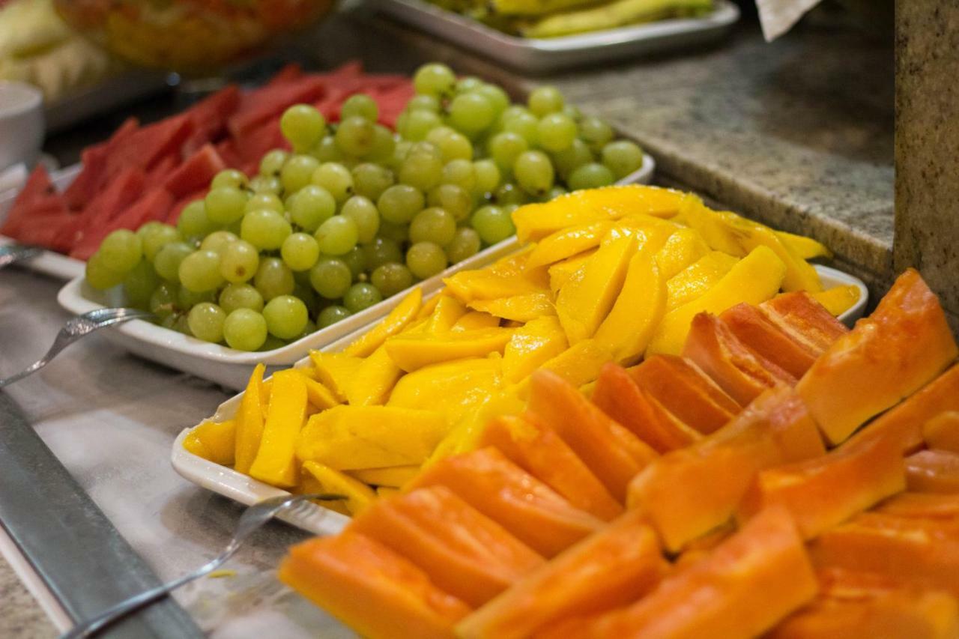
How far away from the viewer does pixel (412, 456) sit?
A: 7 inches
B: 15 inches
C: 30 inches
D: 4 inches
C
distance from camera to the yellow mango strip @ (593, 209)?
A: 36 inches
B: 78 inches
A
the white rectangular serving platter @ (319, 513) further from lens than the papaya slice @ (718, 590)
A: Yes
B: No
A
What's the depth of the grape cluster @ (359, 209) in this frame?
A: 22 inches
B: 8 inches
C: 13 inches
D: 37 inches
D
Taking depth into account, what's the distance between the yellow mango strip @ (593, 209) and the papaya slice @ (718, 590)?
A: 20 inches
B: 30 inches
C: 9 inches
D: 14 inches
D
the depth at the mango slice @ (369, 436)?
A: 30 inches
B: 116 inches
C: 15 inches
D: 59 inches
A
